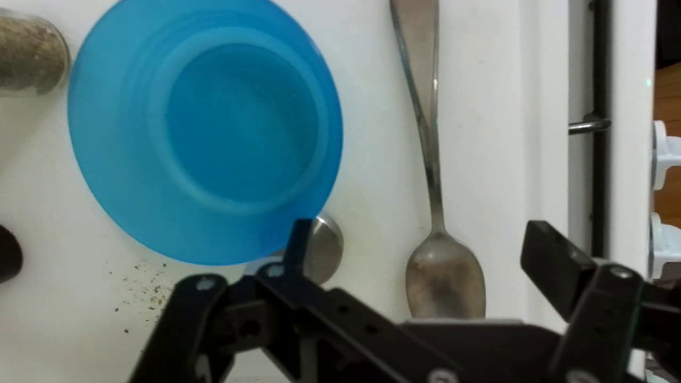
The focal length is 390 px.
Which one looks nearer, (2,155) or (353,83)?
(353,83)

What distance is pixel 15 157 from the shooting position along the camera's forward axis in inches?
9.05

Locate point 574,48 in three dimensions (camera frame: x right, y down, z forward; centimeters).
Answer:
(13.2, -8.3, 22.4)

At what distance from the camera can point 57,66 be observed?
0.206 m

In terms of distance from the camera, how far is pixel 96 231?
235 millimetres

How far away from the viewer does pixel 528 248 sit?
156mm

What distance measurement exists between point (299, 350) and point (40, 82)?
20.4 cm

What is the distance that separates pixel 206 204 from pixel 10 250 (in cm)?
13.2

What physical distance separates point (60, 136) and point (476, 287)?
0.245 m

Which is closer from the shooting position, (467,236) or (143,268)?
(467,236)

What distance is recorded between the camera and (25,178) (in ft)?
0.763

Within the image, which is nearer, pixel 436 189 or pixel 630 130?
pixel 436 189

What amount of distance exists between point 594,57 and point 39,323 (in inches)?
15.02

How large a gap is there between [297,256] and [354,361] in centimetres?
5.1

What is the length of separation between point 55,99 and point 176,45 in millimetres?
85

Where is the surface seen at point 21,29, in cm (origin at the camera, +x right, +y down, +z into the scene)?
(-15.3, -7.8, 18.6)

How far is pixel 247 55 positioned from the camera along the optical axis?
0.198 metres

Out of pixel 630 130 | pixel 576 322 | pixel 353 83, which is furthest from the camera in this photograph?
pixel 630 130

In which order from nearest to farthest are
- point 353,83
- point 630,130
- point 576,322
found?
point 576,322, point 353,83, point 630,130

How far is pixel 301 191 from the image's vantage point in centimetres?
21.2

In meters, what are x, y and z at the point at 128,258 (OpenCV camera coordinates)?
(-0.130, 0.040, 0.237)

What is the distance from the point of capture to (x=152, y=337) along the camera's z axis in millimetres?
88

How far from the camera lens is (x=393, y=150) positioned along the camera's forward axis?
20.4cm
